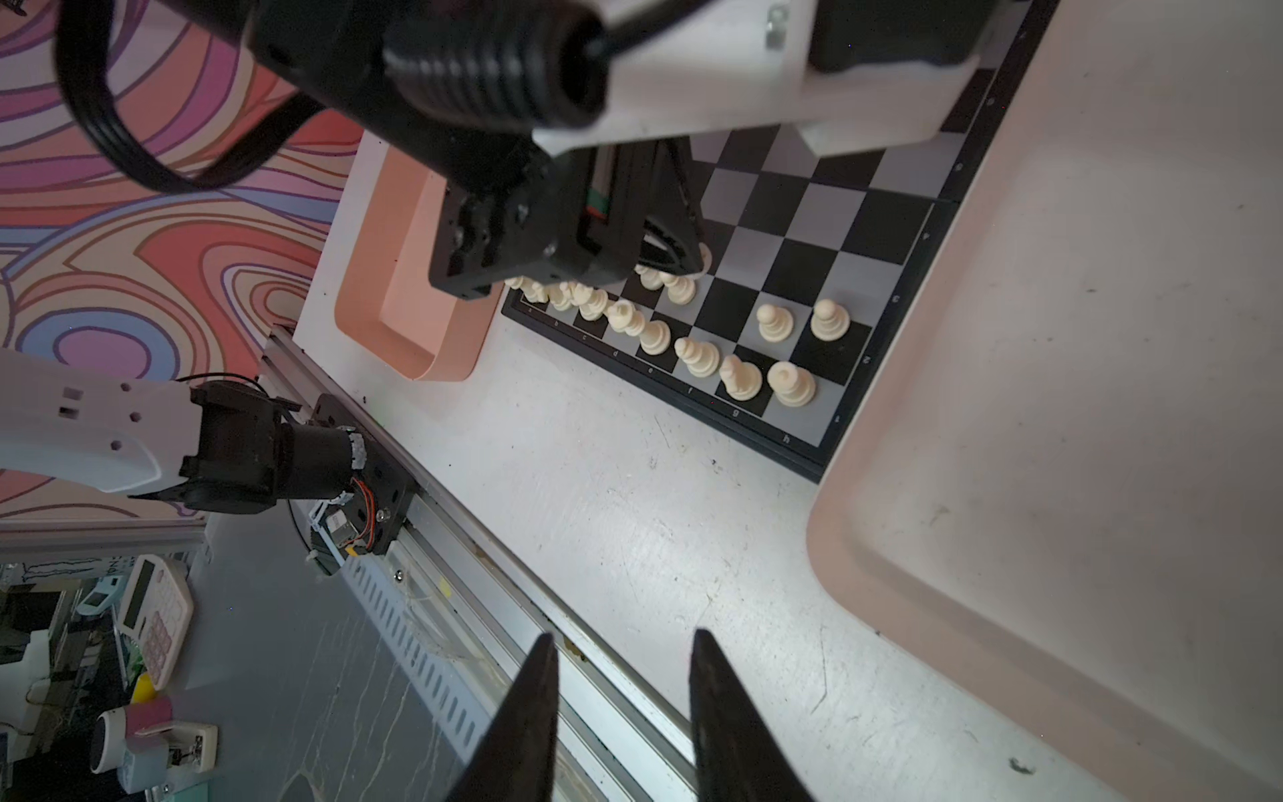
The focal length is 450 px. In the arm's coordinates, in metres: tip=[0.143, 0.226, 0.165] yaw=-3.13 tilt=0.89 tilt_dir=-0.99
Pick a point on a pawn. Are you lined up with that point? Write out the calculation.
Pawn: pixel (772, 315)
Spot straight below the gripper: (785, 576)
Gap right in the image: about 0.012 m (measured in the arm's xy plane; from this camera angle, the point appears left of the landing spot)
Gap up in the image: about 0.112 m
Image right, in the arm's axes = (cos(yaw), sin(yaw)) = (cos(-3.13), sin(-3.13)) = (-1.000, -0.012)
Image up, in the arm's axes = (-sin(yaw), cos(yaw)) = (0.012, -1.000)
Move = gap right * image right + gap up * image up = 0.012 * (-1.000, -0.012) + 0.112 * (0.012, -1.000) = (-0.011, -0.112) m
New position = tip + move = (0.143, 0.226) + (-0.011, -0.112) = (0.132, 0.114) m
Length of the move = sqrt((-0.011)^2 + (-0.112)^2) = 0.113 m
Lined up (within 0.02 m)? 0.113 >= 0.02, so no
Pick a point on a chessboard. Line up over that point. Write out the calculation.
Chessboard: pixel (835, 226)
Spot straight below the gripper: (785, 576)
Gap right in the image: about 0.043 m
Gap up in the image: about 0.152 m
Image right, in the arm's axes = (cos(yaw), sin(yaw)) = (cos(-3.13), sin(-3.13)) = (-1.000, -0.012)
Image up, in the arm's axes = (-sin(yaw), cos(yaw)) = (0.012, -1.000)
Move = gap right * image right + gap up * image up = 0.043 * (-1.000, -0.012) + 0.152 * (0.012, -1.000) = (-0.041, -0.153) m
New position = tip + move = (0.143, 0.226) + (-0.041, -0.153) = (0.102, 0.073) m
Length of the move = sqrt((-0.041)^2 + (-0.153)^2) = 0.158 m
Lined up to begin with (within 0.02 m)? 0.158 >= 0.02, so no
